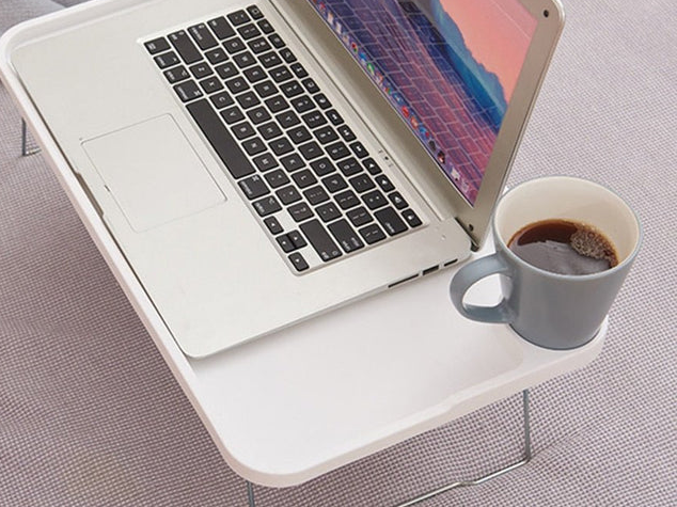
A string stretched from the gray mug @ [546, 289] to the laptop keyboard @ [280, 140] would measure 28 cm.
Side to side, the width of the trackpad is about 11 cm.
The trackpad appears at a camera distance of 148 cm.
A gripper closing on the gray mug needs an opening of about 10 cm.
From the white lap desk @ [326, 354] to the trackpad @ [153, 172] it is 21 cm.
